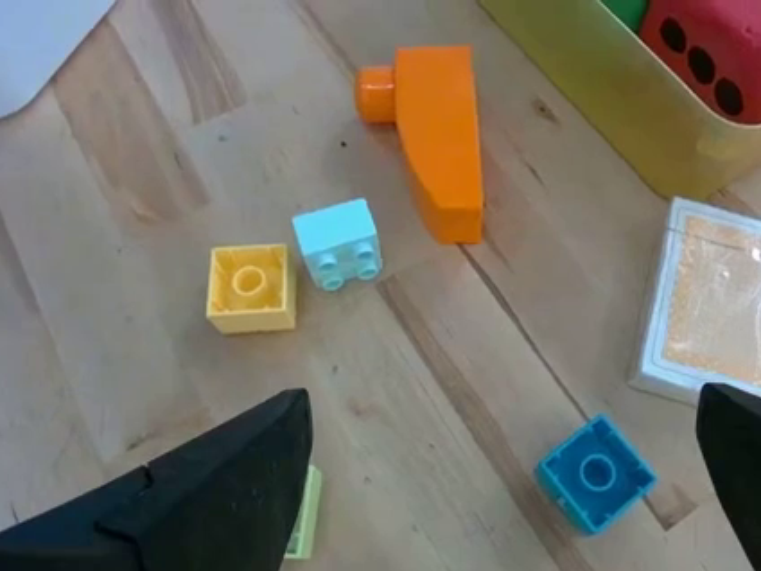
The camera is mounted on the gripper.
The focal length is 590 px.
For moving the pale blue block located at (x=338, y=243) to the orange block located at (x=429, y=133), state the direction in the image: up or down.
Up
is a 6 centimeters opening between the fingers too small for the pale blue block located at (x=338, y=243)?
No
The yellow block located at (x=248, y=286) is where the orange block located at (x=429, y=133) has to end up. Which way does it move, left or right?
Left
